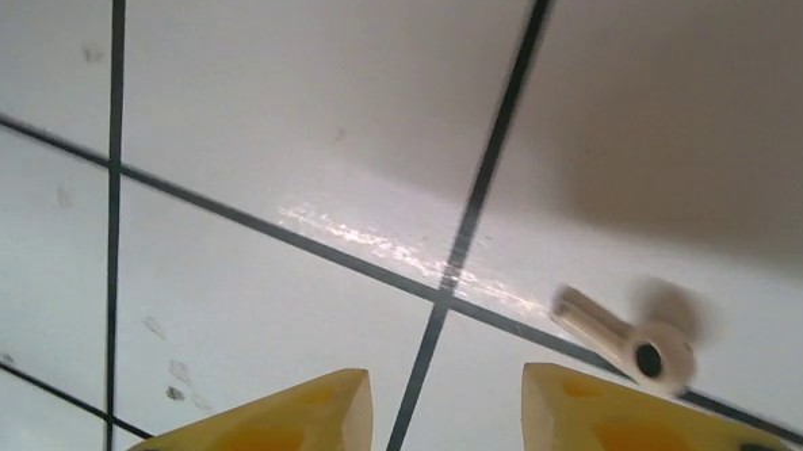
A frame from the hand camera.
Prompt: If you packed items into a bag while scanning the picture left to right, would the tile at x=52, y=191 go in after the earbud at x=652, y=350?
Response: no

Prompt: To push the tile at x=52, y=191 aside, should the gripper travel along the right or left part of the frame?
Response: left

